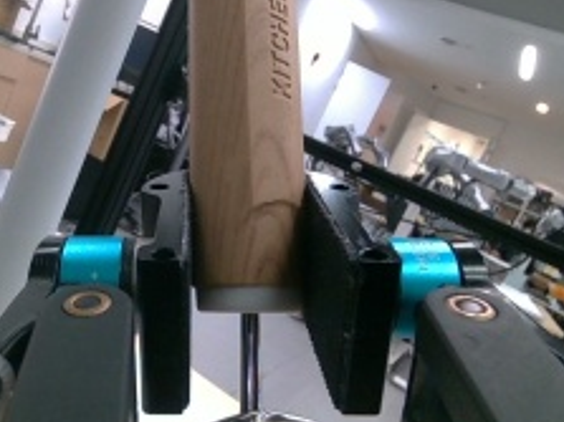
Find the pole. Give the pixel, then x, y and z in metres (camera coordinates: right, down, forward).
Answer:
[74, 107], at (-0.062, -0.031, 0.155)

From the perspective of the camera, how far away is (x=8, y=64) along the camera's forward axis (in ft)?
8.86

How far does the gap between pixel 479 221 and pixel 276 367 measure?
172.9 centimetres

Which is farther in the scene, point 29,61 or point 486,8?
point 486,8

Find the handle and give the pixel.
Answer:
(244, 84)

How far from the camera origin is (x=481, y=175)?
9.803 feet

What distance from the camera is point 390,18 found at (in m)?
5.63

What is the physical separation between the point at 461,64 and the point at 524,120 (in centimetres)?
76.7

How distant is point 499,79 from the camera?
545.9cm

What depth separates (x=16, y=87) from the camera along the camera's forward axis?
279.7 centimetres

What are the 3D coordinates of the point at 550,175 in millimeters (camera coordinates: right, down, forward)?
(2387, -328, 5399)

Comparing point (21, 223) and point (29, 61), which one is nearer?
point (21, 223)

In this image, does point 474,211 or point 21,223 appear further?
point 474,211

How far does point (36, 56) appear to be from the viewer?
9.370 ft

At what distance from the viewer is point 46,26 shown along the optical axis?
10.545 ft

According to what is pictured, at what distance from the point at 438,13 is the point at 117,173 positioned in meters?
4.87

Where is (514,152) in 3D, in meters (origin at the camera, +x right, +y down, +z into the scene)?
(2.121, -0.547, 5.482)

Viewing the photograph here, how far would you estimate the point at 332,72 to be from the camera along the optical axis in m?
5.62

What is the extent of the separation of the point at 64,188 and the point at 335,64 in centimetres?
568.1
